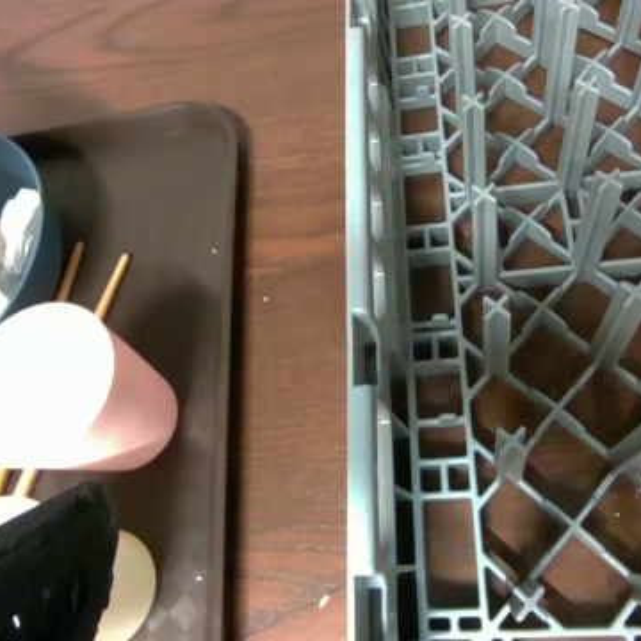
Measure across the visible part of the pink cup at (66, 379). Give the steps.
Physical span ≈ 7.5 cm
Endpoints: (66, 303), (66, 467)
Span in the image = 467 - 303 = 164 px
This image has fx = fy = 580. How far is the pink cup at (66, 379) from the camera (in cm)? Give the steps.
Depth = focal length · physical span / span in the image = 580 · 7.5 / 164 = 26.5 cm
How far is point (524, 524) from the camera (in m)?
0.28
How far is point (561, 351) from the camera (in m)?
0.30
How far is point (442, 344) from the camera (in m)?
0.31
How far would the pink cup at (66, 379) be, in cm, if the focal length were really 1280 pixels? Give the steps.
Depth = focal length · physical span / span in the image = 1280 · 7.5 / 164 = 58.5 cm
